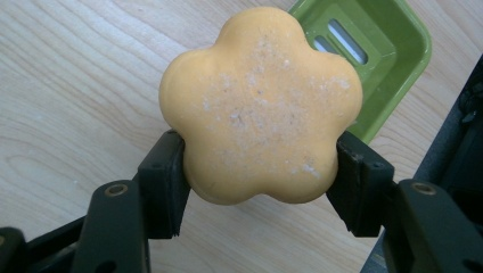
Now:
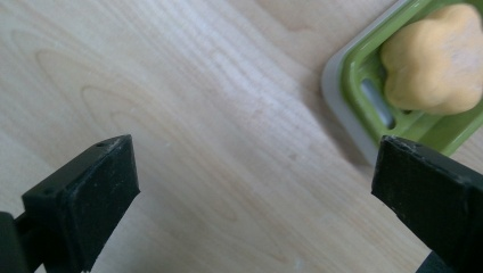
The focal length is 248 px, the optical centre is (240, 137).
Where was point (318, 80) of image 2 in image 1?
hidden
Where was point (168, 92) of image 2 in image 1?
[67, 128]
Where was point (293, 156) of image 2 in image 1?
hidden
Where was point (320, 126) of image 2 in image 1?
hidden
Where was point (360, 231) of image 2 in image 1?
[297, 238]
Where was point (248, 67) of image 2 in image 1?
[151, 91]
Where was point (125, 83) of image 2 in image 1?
[19, 125]
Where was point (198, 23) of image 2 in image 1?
[91, 54]
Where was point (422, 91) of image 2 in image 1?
moved
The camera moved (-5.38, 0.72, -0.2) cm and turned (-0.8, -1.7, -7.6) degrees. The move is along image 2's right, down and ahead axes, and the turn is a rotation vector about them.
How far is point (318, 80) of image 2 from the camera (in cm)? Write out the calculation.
Match in image 1: hidden, so can't triangulate
Depth ≈ 17.3 cm
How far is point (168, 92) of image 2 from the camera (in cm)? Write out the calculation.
Match in image 1: (67, 128)
Lens distortion: small
Corrected for the turn = (67, 128) rotated by (0.8, 1.7, 7.6) degrees = (80, 103)
Parallax in x = 80 - 168 = -88 px
Pixels from centre = 80 - 240 = -160 px
Depth = (focal length · move right - pixels from centre · move ahead) / parallax = (248 · (-5.38) - (-160) · (-0.2)) / (-88) = (-1334.24 - 32) / (-88) = -1366.24 / (-88) = 15.5 cm
